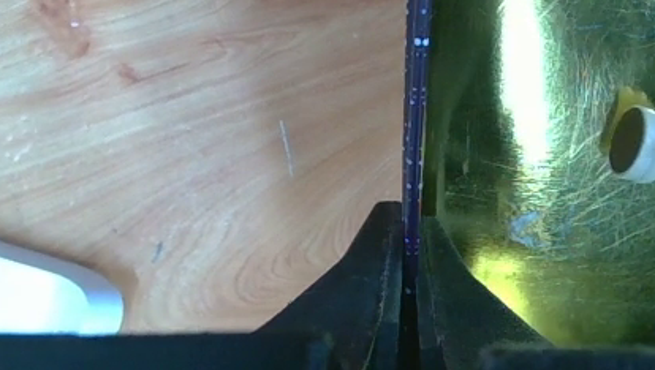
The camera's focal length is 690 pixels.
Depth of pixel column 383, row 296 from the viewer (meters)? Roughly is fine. 0.09 meters
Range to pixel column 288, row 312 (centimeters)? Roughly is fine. 9 centimeters
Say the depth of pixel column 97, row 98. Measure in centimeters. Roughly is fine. 27 centimeters
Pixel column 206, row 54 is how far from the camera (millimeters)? 270 millimeters
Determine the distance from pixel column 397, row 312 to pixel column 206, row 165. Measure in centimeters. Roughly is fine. 19 centimeters
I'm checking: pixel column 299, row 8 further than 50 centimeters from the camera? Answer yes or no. no
